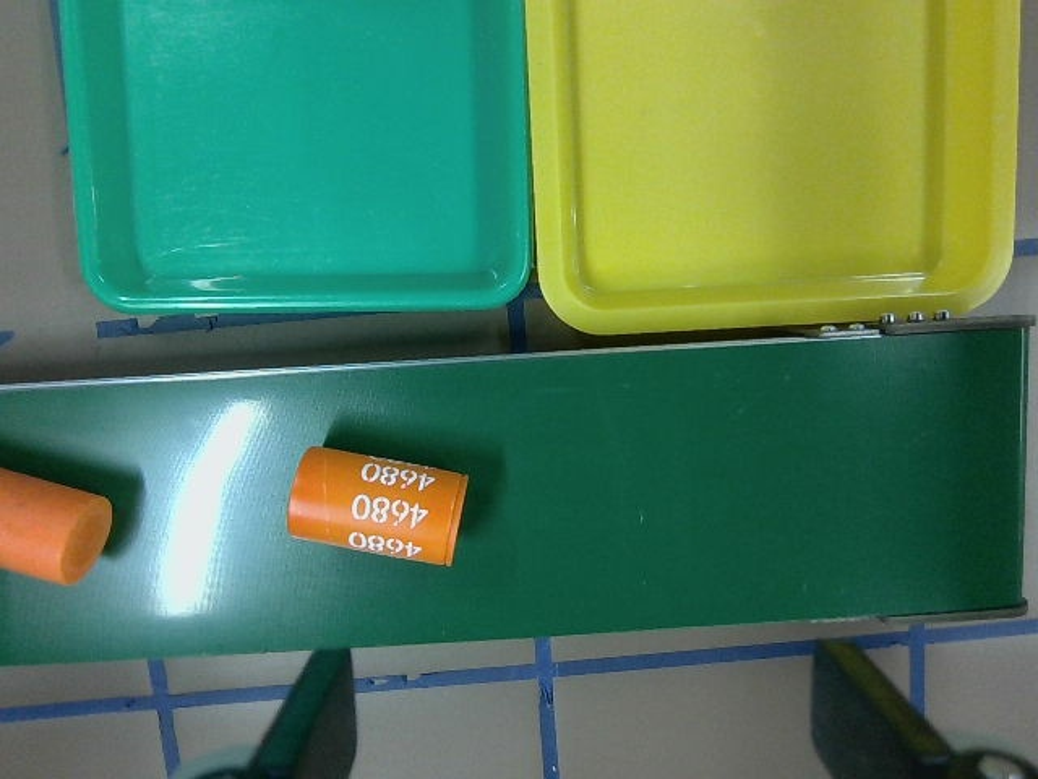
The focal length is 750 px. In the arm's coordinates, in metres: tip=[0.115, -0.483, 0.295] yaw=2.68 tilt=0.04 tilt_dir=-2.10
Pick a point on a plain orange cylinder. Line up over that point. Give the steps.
Plain orange cylinder: at (55, 526)
Spot straight below the gripper: (545, 469)
Offset right in the picture ~ -0.242 m
Offset up in the picture ~ -0.020 m
Picture right, in the arm's axes = (cos(yaw), sin(yaw)) = (cos(2.68), sin(2.68)) = (-0.895, 0.445)
Picture up, in the arm's axes = (-sin(yaw), cos(yaw)) = (-0.445, -0.895)
Move = offset right * picture right + offset up * picture up = -0.242 * (-0.895, 0.445) + (-0.020) * (-0.445, -0.895) = (0.225, -0.090) m
Target = tip + move = (0.115, -0.483) + (0.225, -0.090) = (0.340, -0.573) m
Length of the move = sqrt(0.225**2 + (-0.090)**2) = 0.242 m
Already lined up (within 0.02 m)? 0.242 >= 0.02, so no
